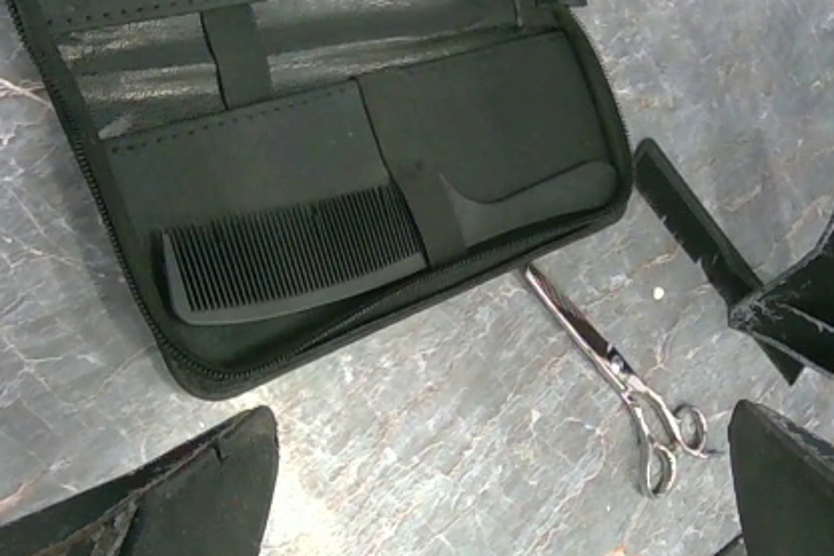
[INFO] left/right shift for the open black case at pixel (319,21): 6.6 cm to the left
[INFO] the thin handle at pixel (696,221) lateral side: Right
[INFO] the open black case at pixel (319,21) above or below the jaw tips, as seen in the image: Above
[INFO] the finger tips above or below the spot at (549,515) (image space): Above
